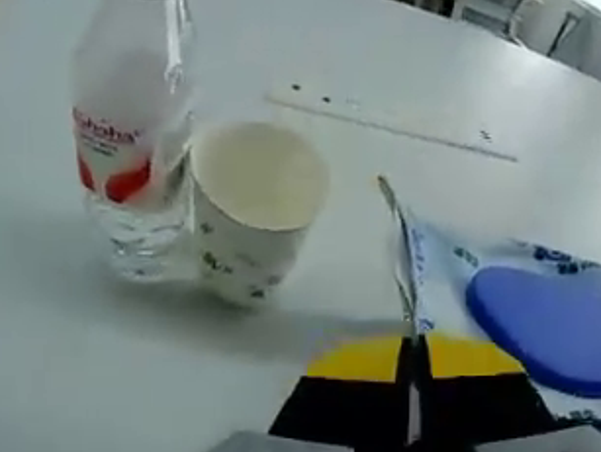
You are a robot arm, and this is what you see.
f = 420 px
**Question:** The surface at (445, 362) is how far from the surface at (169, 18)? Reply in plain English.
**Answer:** About 141 mm apart.

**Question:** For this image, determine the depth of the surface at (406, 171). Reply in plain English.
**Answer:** Looks like 355 mm.

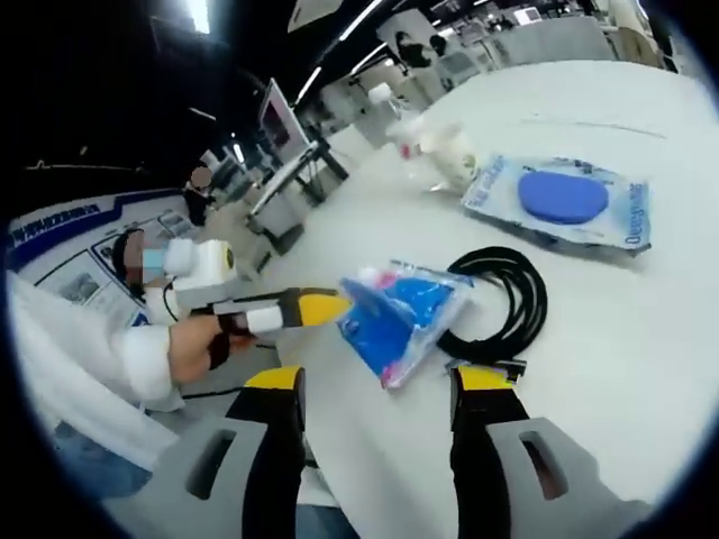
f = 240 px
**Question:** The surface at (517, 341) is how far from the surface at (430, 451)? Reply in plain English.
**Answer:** About 102 mm apart.

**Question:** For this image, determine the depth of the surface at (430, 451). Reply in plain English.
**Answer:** Looks like 128 mm.

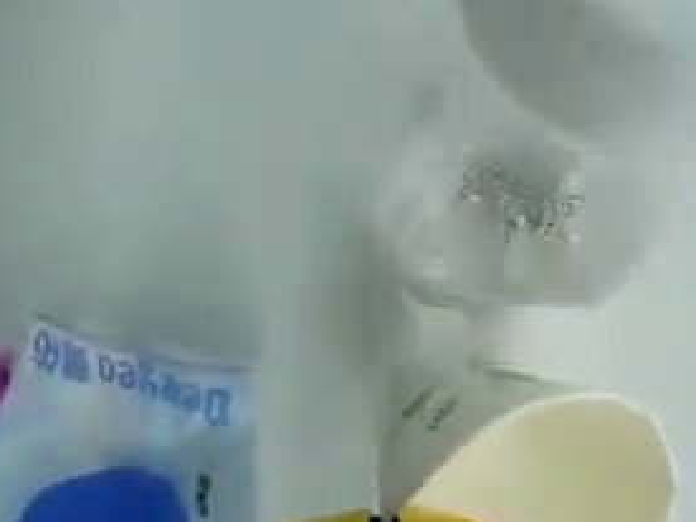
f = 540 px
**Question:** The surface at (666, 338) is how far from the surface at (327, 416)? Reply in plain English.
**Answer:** About 141 mm apart.

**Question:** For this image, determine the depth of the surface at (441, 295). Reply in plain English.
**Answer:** Looks like 201 mm.

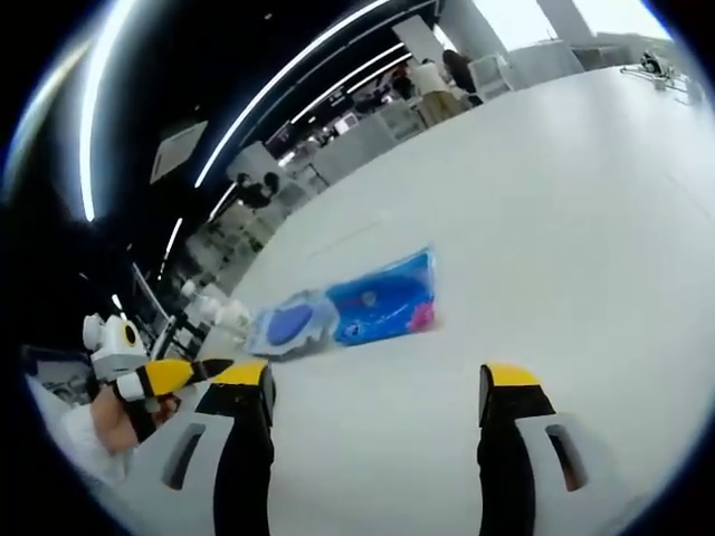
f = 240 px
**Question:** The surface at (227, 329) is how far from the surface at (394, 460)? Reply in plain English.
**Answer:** About 394 mm apart.

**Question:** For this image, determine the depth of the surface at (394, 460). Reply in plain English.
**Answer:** Looks like 129 mm.

